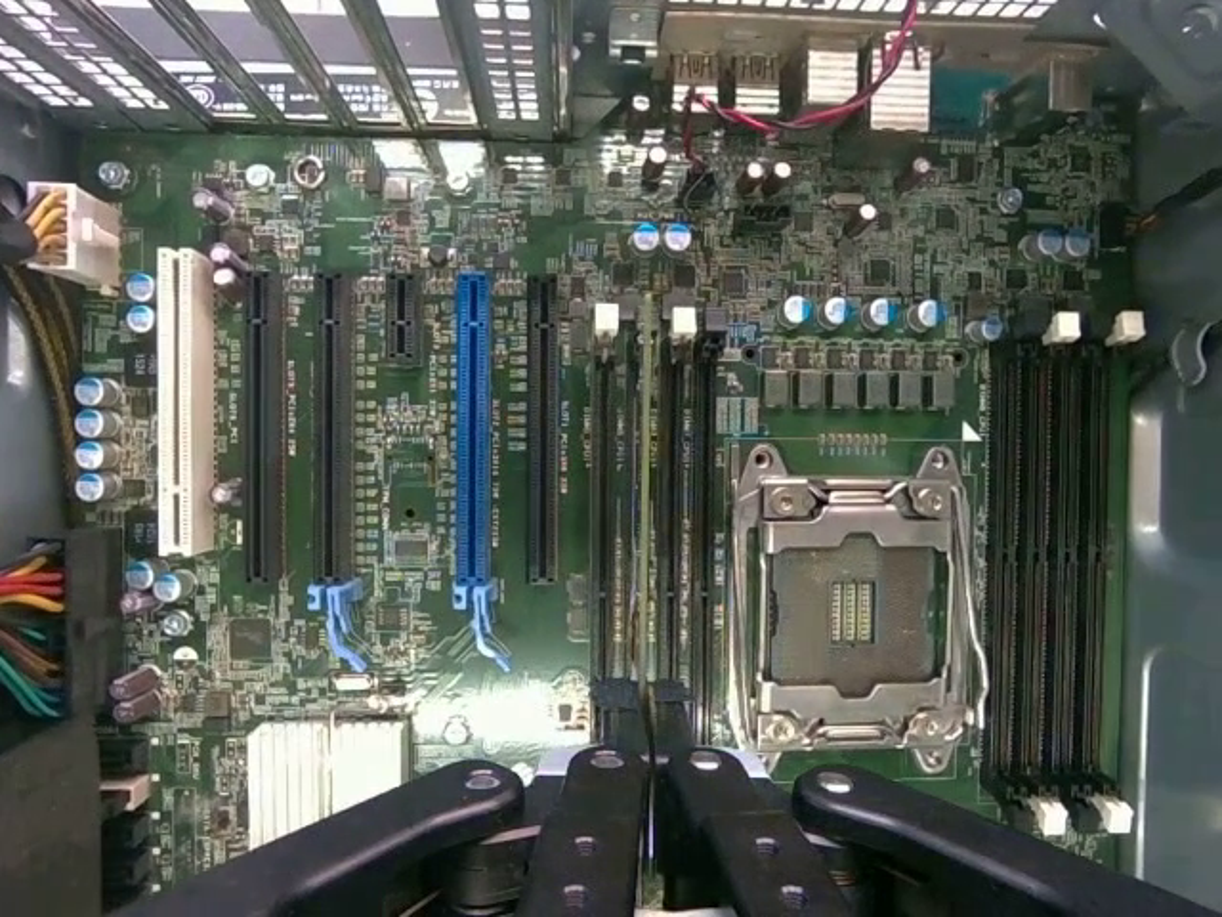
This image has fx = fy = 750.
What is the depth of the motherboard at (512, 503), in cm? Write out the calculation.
Physical span ≈ 32.0 cm
Edges: (86, 511), (1121, 494)
Span in pixels = √((1121 − 86)² + (511 − 494)²) = 1035 px
Depth = focal length × physical span ÷ span in pixels = 750 × 32.0 ÷ 1035 = 23.2 cm
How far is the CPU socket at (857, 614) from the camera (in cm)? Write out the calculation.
Physical span ≈ 8.3 cm
Edges: (855, 748), (861, 479)
Span in pixels = √((861 − 855)² + (748 − 479)²) = 269 px
Depth = focal length × physical span ÷ span in pixels = 750 × 8.3 ÷ 269 = 23.1 cm
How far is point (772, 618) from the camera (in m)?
0.231
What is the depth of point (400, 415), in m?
0.227
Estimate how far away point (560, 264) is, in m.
0.228
